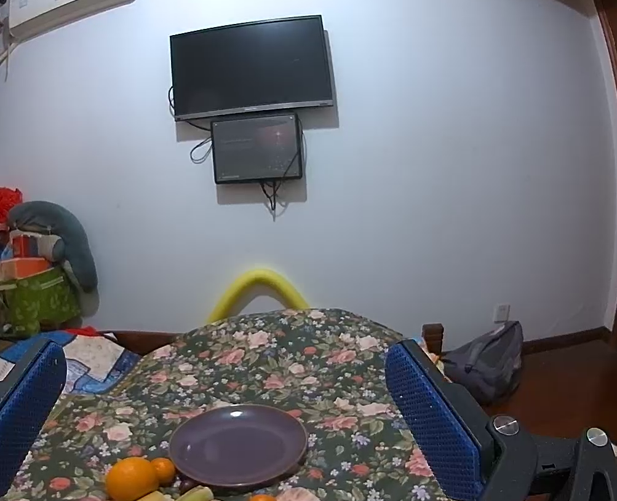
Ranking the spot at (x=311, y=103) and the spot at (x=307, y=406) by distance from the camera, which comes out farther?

the spot at (x=311, y=103)

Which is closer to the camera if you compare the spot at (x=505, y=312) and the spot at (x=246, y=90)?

the spot at (x=246, y=90)

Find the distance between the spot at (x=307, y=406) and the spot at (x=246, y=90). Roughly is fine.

around 1.4 meters

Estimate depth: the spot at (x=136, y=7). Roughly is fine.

around 1.5 meters

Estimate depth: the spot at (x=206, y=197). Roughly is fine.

around 1.7 meters

